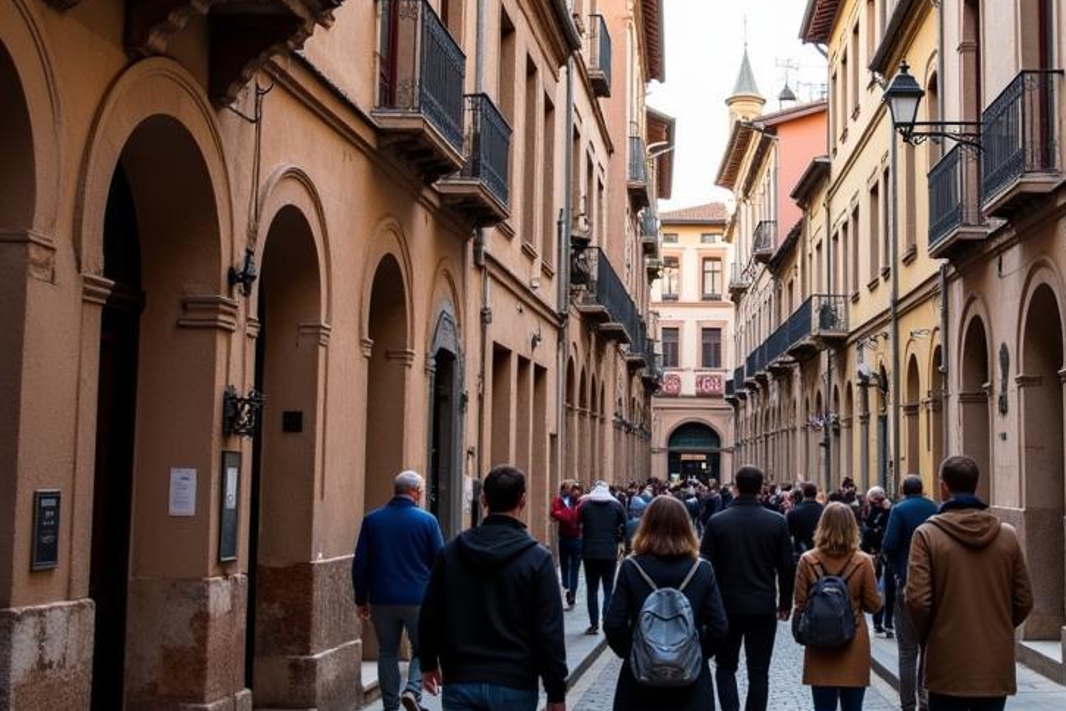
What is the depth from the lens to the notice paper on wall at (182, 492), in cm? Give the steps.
Opposite edges: (184, 468), (182, 517)
True size parallel to the image plane ≈ 27.8 cm
Size in the image = √((184 - 182)² + (517 - 468)²) = 49 px
Focal length ≈ 1700 px
Distance from the camera = focal length × true size / size in the image = 1700 × 27.8 / 49 = 964.5 cm
